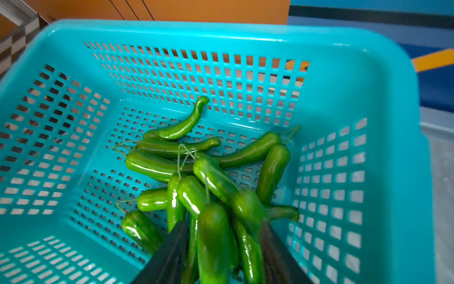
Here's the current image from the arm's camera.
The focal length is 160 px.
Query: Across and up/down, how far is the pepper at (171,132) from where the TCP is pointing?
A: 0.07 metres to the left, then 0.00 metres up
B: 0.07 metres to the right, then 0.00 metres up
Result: A
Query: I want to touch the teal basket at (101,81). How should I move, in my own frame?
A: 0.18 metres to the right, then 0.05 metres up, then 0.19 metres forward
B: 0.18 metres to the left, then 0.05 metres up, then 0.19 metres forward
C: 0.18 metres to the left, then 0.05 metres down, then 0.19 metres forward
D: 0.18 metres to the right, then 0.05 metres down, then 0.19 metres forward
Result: B
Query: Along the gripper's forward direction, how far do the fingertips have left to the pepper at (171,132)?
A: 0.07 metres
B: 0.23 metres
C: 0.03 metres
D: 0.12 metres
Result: D
